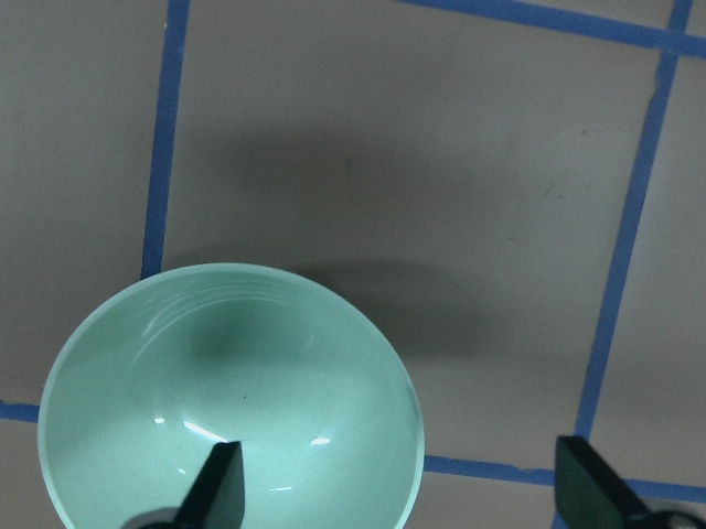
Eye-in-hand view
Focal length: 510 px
**how far away is the spot at 142,384 from the spot at 63,50
a: 15.6 centimetres
b: 8.5 centimetres**
a: 15.6 centimetres

**Range to the spot at 351,183?
a: 36.1 centimetres
b: 24.6 centimetres**
b: 24.6 centimetres

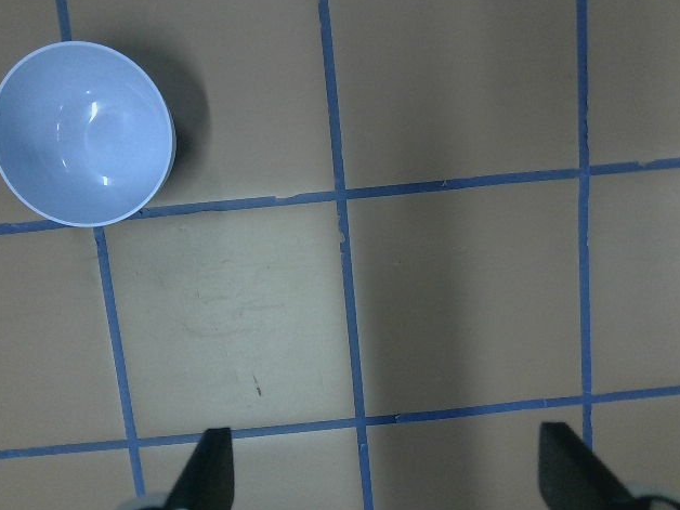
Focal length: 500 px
**how far away is the spot at 152,439 from the spot at 227,400
a: 4.4 centimetres
b: 18.7 centimetres
c: 9.1 centimetres**
c: 9.1 centimetres

**Range to the spot at 198,179?
a: 22.5 centimetres
b: 105.9 centimetres
c: 48.8 centimetres**
c: 48.8 centimetres

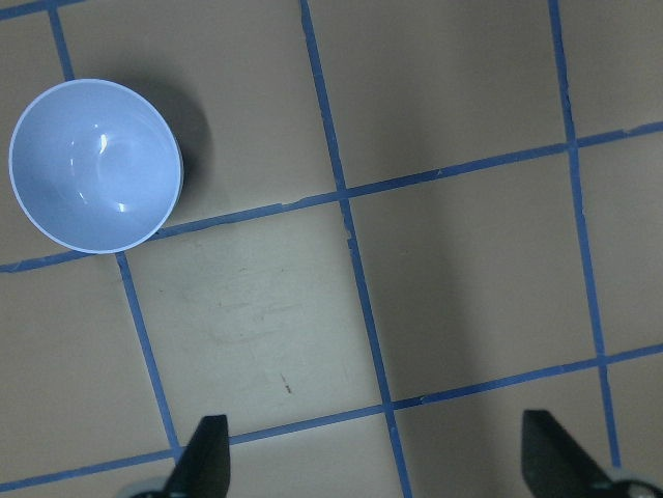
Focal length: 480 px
**how far away is the spot at 168,175 from the spot at 558,313
a: 43.3 centimetres
b: 61.1 centimetres**
a: 43.3 centimetres

**Range to the spot at 558,313?
a: 52.0 centimetres
b: 87.1 centimetres**
a: 52.0 centimetres

